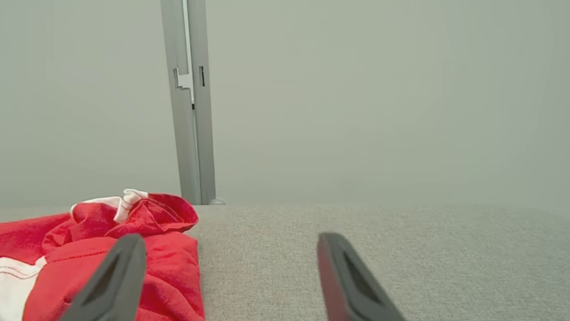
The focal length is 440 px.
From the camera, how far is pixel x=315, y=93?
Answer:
32.4 inches
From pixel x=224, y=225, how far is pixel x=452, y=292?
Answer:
9.1 inches
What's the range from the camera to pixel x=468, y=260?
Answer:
16.6 inches
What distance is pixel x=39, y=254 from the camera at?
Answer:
14.4 inches
